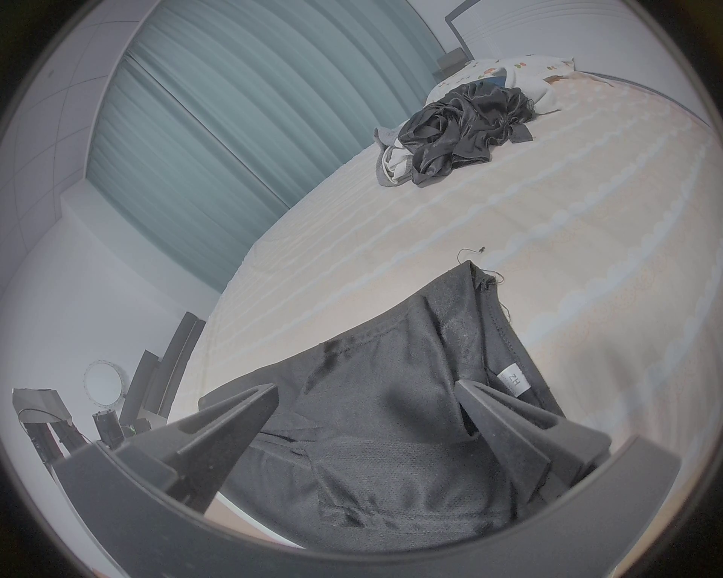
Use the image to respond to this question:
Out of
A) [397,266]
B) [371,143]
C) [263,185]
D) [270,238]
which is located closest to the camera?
[397,266]

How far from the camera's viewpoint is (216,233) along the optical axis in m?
1.677

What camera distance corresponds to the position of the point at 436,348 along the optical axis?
0.129 m

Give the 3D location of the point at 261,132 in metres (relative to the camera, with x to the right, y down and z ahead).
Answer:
(-0.745, -1.175, 1.106)

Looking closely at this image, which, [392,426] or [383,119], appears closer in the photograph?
[392,426]

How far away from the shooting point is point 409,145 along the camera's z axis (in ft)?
1.007

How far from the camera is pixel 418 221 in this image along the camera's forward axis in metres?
0.265

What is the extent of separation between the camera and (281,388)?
21.8 cm

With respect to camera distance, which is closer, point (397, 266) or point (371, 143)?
point (397, 266)

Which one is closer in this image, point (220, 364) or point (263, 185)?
point (220, 364)

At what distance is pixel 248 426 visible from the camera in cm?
6.3

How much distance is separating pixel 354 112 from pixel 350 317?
1526 mm

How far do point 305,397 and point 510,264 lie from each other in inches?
9.25

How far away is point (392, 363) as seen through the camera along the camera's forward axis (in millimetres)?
153

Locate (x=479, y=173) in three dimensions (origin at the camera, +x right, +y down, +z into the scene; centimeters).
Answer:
(18.0, -17.6, 23.9)

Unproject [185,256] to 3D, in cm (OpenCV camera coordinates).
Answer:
(-211.4, -40.1, 183.2)

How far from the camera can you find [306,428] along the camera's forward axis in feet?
0.534

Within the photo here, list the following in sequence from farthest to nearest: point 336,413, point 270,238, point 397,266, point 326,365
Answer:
point 270,238 > point 397,266 > point 326,365 > point 336,413

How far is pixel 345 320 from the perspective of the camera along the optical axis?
0.239m

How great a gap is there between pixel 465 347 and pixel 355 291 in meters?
0.161

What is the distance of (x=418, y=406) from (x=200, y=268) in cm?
278.3

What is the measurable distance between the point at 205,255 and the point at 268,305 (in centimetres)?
215.9

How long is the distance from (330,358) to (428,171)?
1.068 feet
